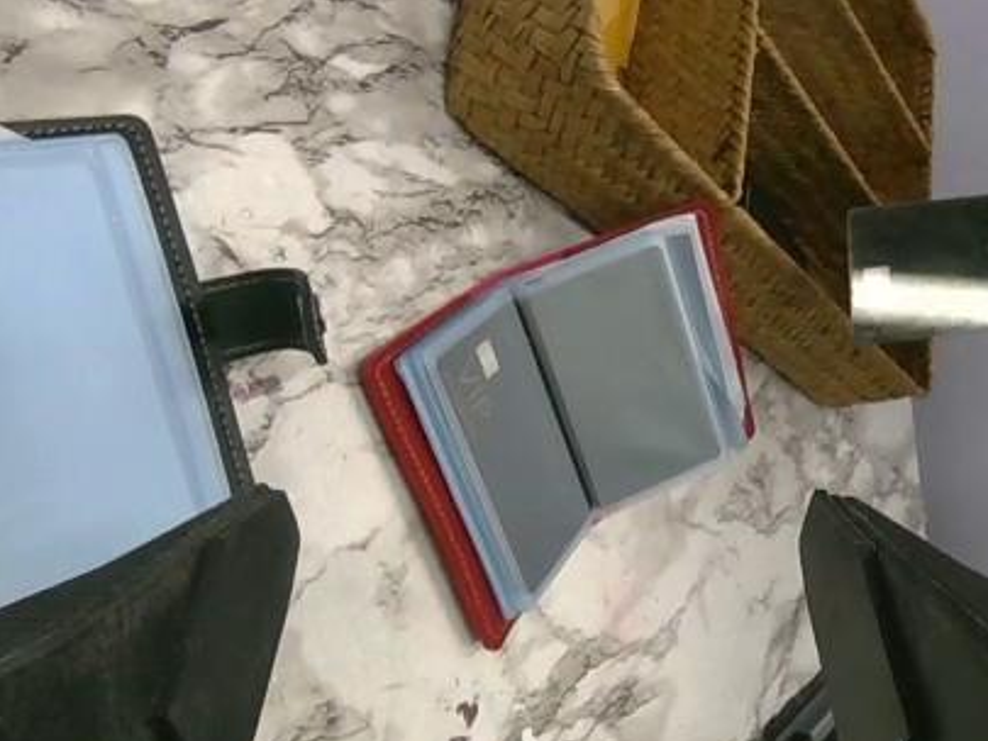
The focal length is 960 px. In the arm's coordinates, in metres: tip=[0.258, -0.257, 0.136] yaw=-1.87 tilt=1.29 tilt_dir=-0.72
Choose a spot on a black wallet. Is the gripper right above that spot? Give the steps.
Black wallet: at (47, 554)
Where the gripper would land: (120, 539)
Offset right in the picture ≈ -0.020 m
Offset up in the picture ≈ -0.004 m
Picture right, in the arm's axes = (cos(yaw), sin(yaw)) = (cos(-1.87), sin(-1.87)) = (-0.295, -0.956)
Picture up, in the arm's axes = (-sin(yaw), cos(yaw)) = (0.956, -0.295)
Move = offset right * picture right + offset up * picture up = -0.020 * (-0.295, -0.956) + (-0.004) * (0.956, -0.295) = (0.002, 0.020) m
Target = tip + move = (0.258, -0.257) + (0.002, 0.020) = (0.260, -0.237) m
Length of the move = sqrt(0.002^2 + 0.020^2) = 0.02010 m
Lined up (within 0.02 m)? 0.02010 >= 0.02, so no
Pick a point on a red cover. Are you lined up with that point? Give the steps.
Red cover: at (381, 383)
Where the gripper would land: (120, 539)
Offset right in the picture ≈ 0.069 m
Offset up in the picture ≈ 0.047 m
Picture right, in the arm's axes = (cos(yaw), sin(yaw)) = (cos(-1.87), sin(-1.87)) = (-0.295, -0.956)
Picture up, in the arm's axes = (-sin(yaw), cos(yaw)) = (0.956, -0.295)
Move = offset right * picture right + offset up * picture up = 0.069 * (-0.295, -0.956) + 0.047 * (0.956, -0.295) = (0.025, -0.080) m
Target = tip + move = (0.258, -0.257) + (0.025, -0.080) = (0.283, -0.337) m
Length of the move = sqrt(0.025^2 + (-0.080)^2) = 0.084 m
Lined up (within 0.02 m)? 0.084 >= 0.02, so no
